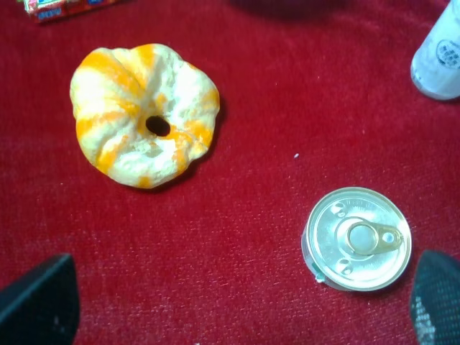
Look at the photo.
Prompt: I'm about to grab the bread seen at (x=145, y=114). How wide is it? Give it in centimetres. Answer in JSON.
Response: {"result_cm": 10.1}

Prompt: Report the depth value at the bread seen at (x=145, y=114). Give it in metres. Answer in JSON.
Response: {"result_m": 0.311}

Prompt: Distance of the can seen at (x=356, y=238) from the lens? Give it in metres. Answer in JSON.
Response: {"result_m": 0.276}

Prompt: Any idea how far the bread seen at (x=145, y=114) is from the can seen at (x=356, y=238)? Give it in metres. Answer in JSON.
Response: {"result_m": 0.167}

